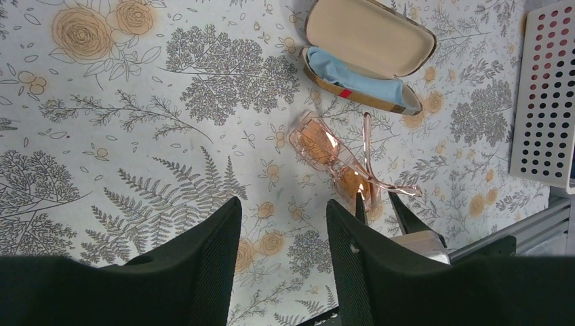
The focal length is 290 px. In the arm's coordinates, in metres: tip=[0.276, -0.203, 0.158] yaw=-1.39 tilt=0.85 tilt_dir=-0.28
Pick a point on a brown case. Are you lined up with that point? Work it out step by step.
Brown case: pixel (382, 44)
Spot straight below the gripper: (216, 166)
Gap right in the picture ~ 0.186 m
Gap up in the picture ~ 0.132 m
Picture right, in the arm's axes = (cos(yaw), sin(yaw)) = (cos(-1.39), sin(-1.39)) = (0.180, -0.984)
Picture up, in the arm's axes = (-sin(yaw), cos(yaw)) = (0.984, 0.180)
Move = gap right * picture right + gap up * picture up = 0.186 * (0.180, -0.984) + 0.132 * (0.984, 0.180) = (0.163, -0.159) m
Goal = tip + move = (0.276, -0.203) + (0.163, -0.159) = (0.439, -0.362) m
Distance to move = sqrt(0.163**2 + (-0.159)**2) = 0.228 m
Lined up (within 0.02 m)? 0.228 >= 0.02, so no
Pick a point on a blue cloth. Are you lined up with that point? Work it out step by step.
Blue cloth: pixel (328, 67)
Spot straight below the gripper: (216, 166)
Gap right in the picture ~ 0.107 m
Gap up in the picture ~ 0.097 m
Picture right, in the arm's axes = (cos(yaw), sin(yaw)) = (cos(-1.39), sin(-1.39)) = (0.180, -0.984)
Picture up, in the arm's axes = (-sin(yaw), cos(yaw)) = (0.984, 0.180)
Move = gap right * picture right + gap up * picture up = 0.107 * (0.180, -0.984) + 0.097 * (0.984, 0.180) = (0.115, -0.088) m
Goal = tip + move = (0.276, -0.203) + (0.115, -0.088) = (0.391, -0.291) m
Distance to move = sqrt(0.115**2 + (-0.088)**2) = 0.145 m
Lined up (within 0.02 m)? 0.145 >= 0.02, so no
